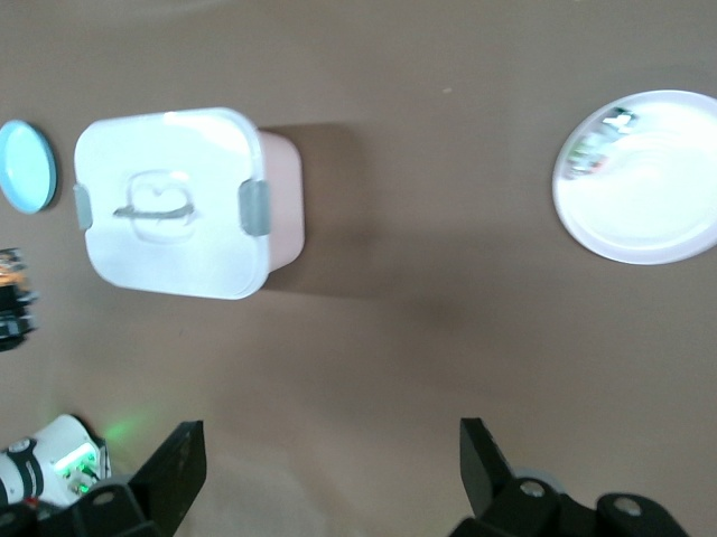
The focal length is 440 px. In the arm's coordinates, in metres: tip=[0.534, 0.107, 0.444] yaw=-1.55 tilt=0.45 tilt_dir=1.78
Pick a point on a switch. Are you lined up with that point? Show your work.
Switch: at (10, 294)
Spot straight below the gripper: (499, 253)
Gap right in the image ~ -0.294 m
Gap up in the image ~ 0.013 m (measured in the arm's xy plane; from this camera angle, the point appears below the landing spot)
Image right, in the arm's axes = (cos(yaw), sin(yaw)) = (cos(-1.55), sin(-1.55)) = (0.021, -1.000)
Image up, in the arm's axes = (-sin(yaw), cos(yaw)) = (1.000, 0.021)
Move = gap right * image right + gap up * image up = -0.294 * (0.021, -1.000) + 0.013 * (1.000, 0.021) = (0.007, 0.294) m
Goal = tip + move = (0.534, 0.107) + (0.007, 0.294) = (0.541, 0.401) m
Distance to move = sqrt(0.007**2 + 0.294**2) = 0.294 m
Lined up (within 0.02 m)? 0.294 >= 0.02, so no
